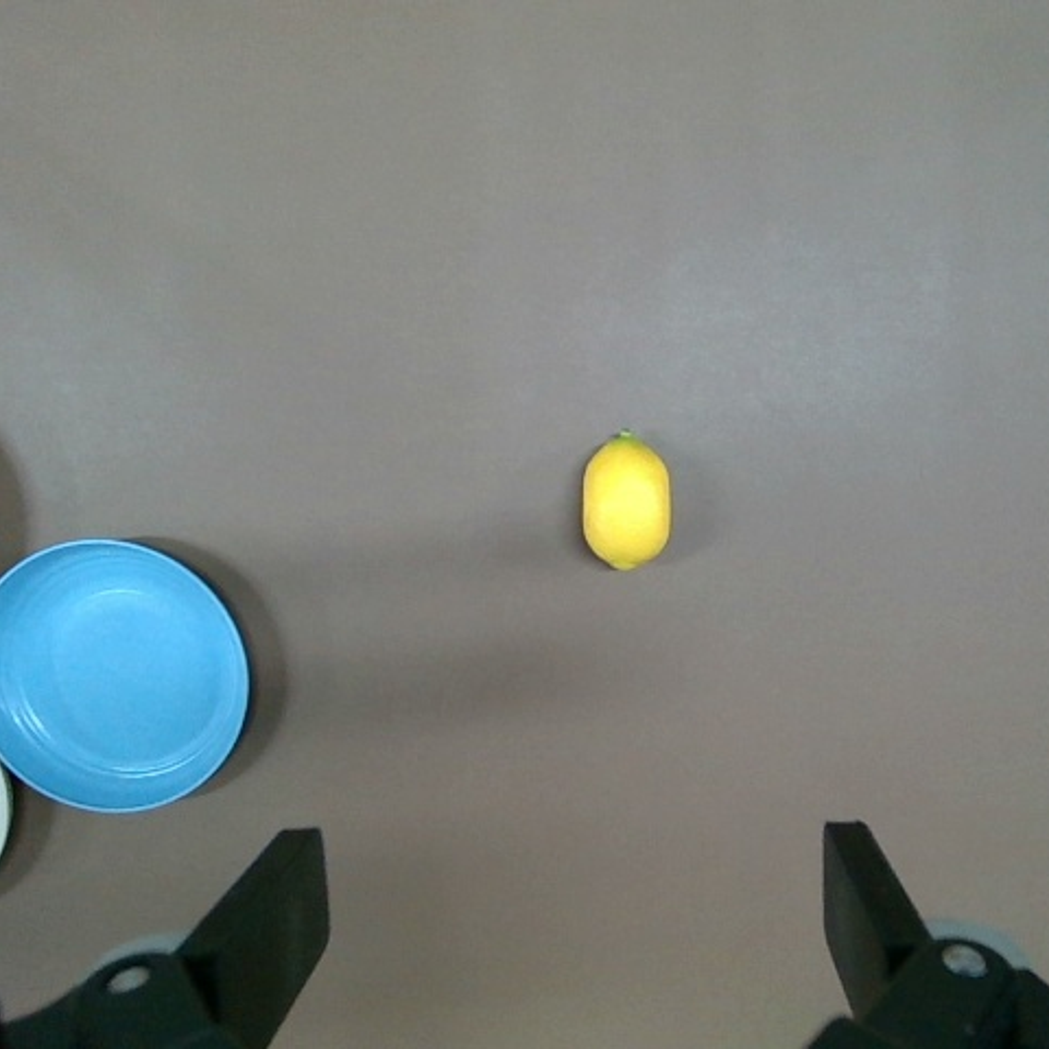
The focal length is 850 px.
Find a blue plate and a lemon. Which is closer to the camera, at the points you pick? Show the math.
Blue plate: at (105, 656), depth ≈ 60.2 cm
Lemon: at (623, 475), depth ≈ 52.9 cm
Compare the depths: 52.9 < 60.2
Answer: lemon
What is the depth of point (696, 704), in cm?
61.2
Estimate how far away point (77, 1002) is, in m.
0.10
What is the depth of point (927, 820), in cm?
62.3
